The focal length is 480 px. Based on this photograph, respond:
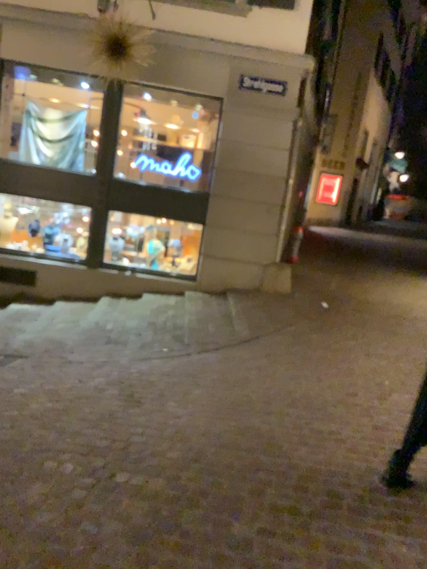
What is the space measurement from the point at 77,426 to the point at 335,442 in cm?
163

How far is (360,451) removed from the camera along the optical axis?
2863 millimetres

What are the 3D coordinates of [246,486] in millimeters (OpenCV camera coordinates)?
(173, 1060, 2430)

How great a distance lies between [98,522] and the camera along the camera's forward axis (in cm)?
211

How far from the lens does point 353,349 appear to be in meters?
4.99

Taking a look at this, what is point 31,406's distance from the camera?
3377mm

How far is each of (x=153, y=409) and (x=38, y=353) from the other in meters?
1.93

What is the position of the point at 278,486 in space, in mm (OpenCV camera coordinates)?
(334, 1066, 2445)

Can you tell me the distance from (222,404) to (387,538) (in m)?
1.62

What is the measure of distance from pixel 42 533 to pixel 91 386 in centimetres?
186

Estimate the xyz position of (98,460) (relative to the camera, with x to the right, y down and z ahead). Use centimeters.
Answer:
(-64, 101, 264)

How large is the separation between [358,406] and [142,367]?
76.7 inches

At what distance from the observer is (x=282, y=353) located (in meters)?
4.88

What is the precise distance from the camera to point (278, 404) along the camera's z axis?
357 cm

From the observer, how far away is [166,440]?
2.92m

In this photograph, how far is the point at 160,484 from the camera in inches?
95.4

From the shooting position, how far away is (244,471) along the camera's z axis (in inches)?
102
